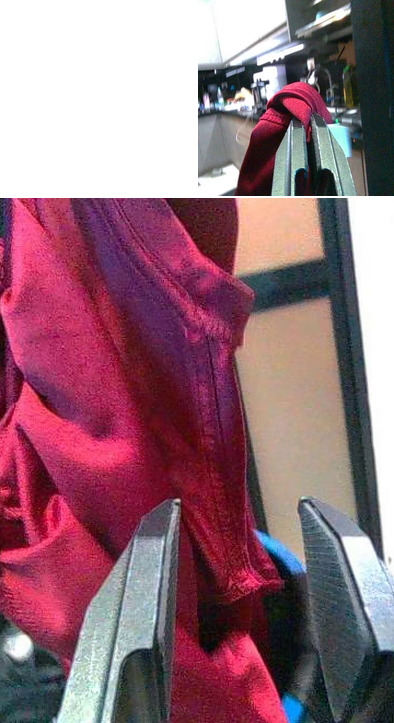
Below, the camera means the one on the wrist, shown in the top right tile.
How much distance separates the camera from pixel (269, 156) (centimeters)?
roughly 10.2 centimeters
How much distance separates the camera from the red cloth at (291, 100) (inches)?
roughly 4.2 inches
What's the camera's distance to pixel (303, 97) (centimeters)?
roughly 10.6 centimeters
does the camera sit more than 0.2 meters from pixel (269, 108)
no
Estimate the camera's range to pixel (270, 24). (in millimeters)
roughly 1084 millimeters
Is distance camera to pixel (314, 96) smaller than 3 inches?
no
